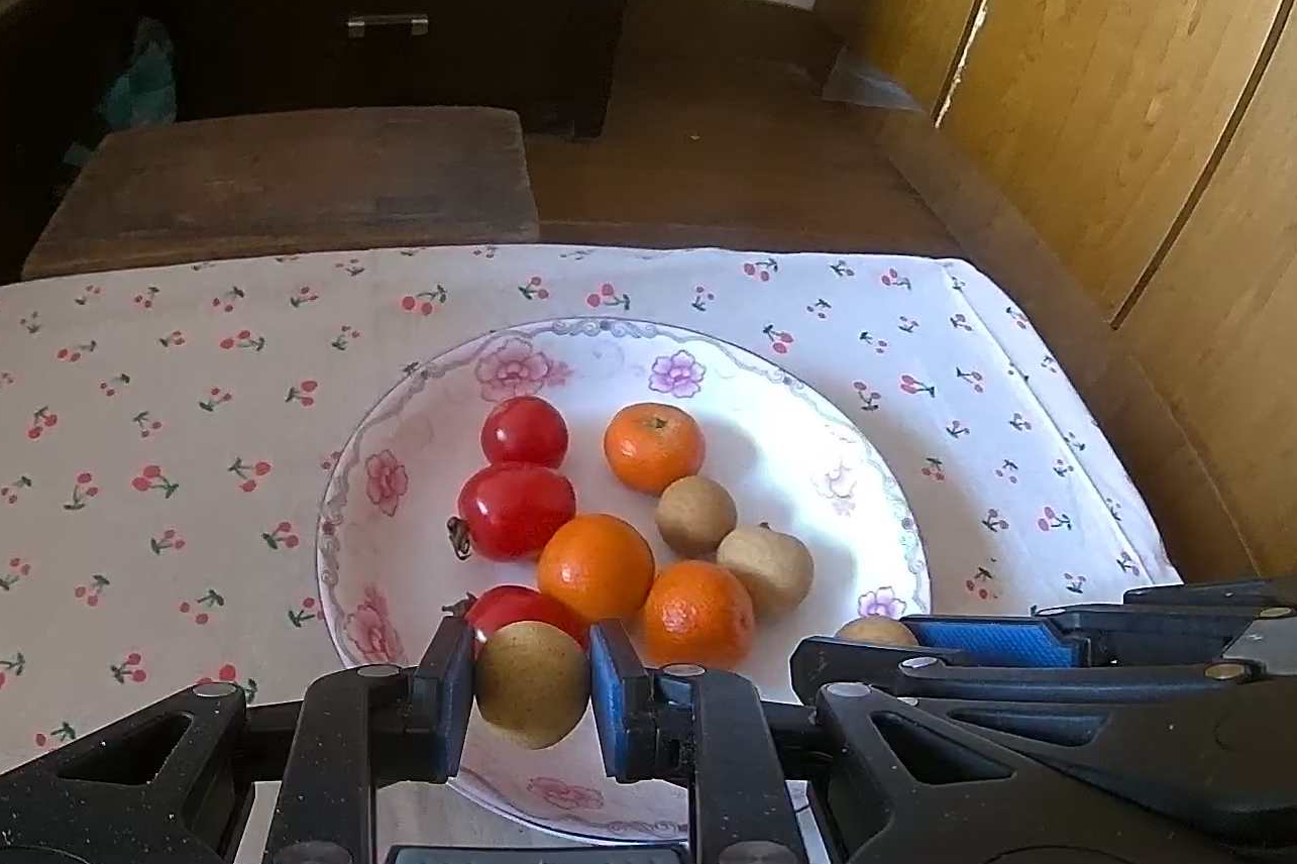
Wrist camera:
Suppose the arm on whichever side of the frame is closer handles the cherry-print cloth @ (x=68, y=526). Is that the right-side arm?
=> no
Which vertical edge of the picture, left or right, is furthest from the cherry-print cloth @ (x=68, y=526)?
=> right
